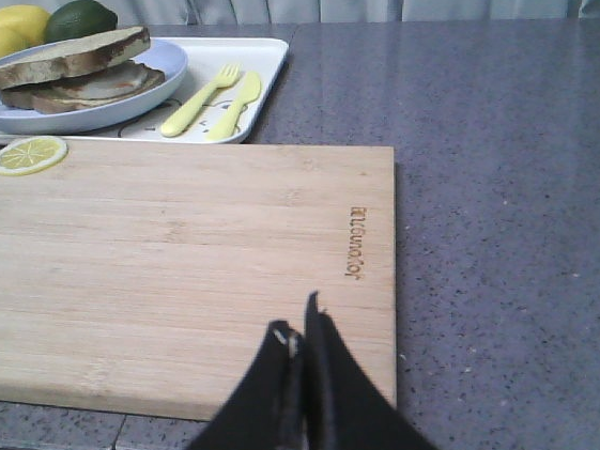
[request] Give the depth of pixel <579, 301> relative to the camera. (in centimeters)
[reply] 30.2 centimeters
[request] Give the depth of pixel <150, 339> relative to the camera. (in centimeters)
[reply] 27.4 centimeters
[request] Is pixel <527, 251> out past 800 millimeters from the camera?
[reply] Nope
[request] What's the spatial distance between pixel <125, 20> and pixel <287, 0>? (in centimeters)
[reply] 24.8 centimeters
